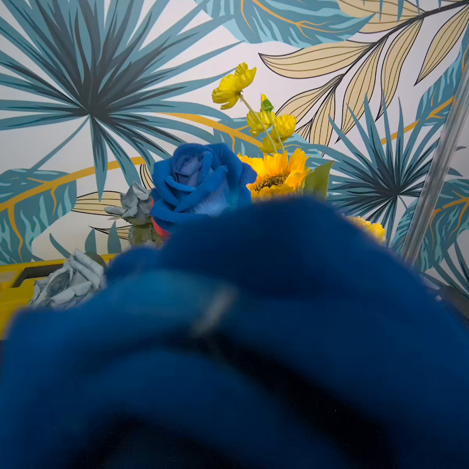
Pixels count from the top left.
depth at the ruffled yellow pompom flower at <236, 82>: 14.1 inches.
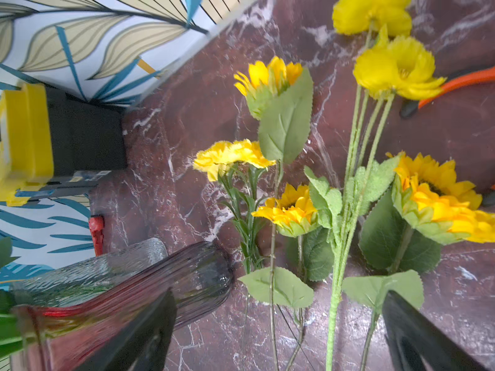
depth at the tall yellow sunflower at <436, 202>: 5.6 inches.
